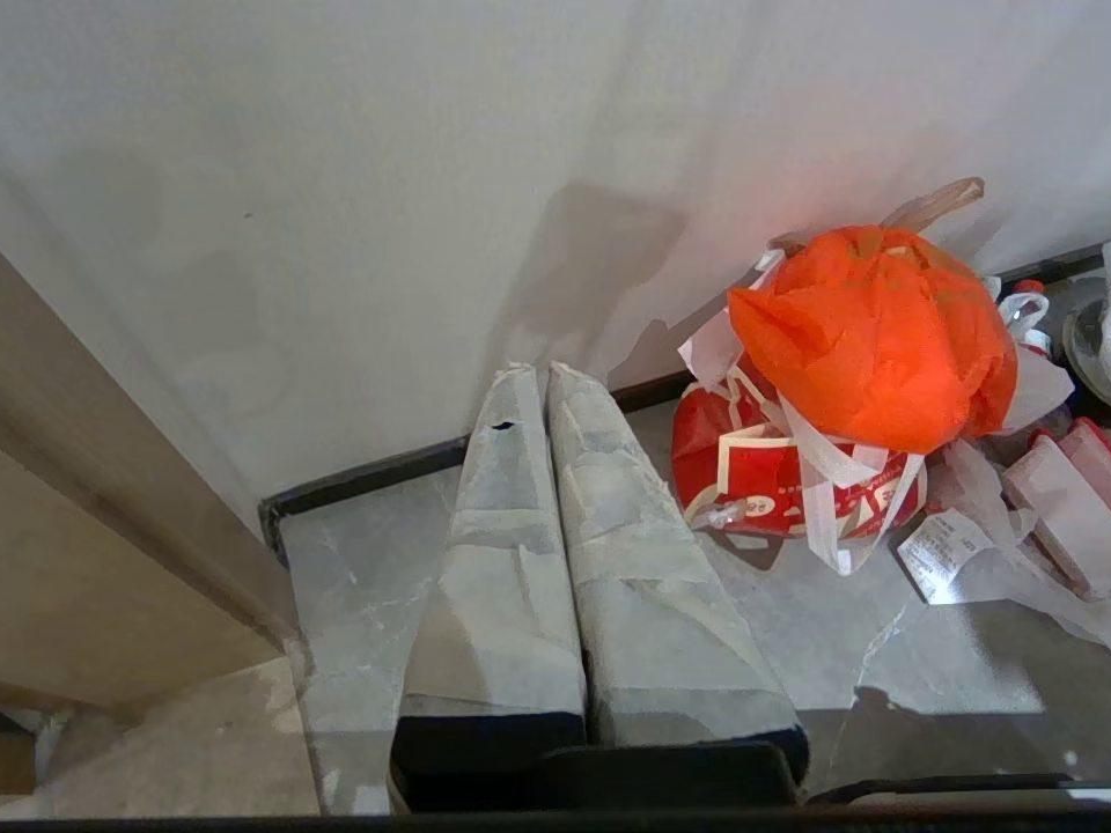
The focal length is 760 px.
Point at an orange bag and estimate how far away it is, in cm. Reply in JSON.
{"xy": [873, 333], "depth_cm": 56.4}
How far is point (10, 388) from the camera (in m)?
0.33
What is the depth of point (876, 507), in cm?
65.3
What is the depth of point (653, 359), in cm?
82.4
